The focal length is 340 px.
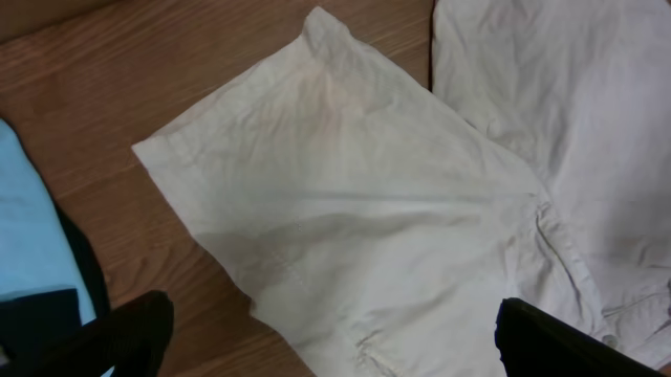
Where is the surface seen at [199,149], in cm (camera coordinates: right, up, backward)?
(-14.1, 4.2, -35.1)

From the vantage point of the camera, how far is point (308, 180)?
1.184 ft

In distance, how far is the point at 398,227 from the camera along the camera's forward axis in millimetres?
369

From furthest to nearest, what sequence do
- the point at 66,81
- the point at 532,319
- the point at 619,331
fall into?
the point at 619,331 > the point at 66,81 > the point at 532,319

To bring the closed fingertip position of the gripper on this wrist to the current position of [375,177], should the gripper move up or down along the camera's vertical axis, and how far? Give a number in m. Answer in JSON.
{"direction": "up", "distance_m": 0.047}

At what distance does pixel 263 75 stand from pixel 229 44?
4.9cm

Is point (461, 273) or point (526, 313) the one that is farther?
point (461, 273)

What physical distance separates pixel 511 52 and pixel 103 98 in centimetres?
44.2

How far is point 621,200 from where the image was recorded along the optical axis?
1.290ft

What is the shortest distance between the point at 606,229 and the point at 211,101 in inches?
18.34

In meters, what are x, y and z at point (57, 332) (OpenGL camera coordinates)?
(-0.264, -0.135, -0.319)

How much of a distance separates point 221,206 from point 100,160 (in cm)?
13.0

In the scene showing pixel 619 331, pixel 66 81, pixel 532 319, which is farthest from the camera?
pixel 619 331

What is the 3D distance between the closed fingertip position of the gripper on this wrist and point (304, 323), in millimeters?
285

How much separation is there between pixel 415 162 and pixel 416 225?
69 mm

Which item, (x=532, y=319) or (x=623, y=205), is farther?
(x=623, y=205)

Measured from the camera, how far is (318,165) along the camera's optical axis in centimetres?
36.2

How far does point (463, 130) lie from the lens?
1.238 ft

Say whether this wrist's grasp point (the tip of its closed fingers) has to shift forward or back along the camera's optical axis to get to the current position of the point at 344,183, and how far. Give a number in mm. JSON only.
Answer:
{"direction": "forward", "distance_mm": 269}

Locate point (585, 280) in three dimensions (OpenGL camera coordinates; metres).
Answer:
(0.285, -0.104, -0.385)

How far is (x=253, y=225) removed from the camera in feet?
1.16

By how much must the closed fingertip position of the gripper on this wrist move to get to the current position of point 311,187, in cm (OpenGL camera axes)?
(-2.5, 3.6, -26.6)

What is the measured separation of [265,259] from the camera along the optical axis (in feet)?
1.17

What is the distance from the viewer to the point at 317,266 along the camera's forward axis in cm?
36.0

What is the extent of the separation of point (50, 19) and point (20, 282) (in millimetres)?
257

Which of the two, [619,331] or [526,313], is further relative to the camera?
[619,331]

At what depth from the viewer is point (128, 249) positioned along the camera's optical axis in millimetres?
343
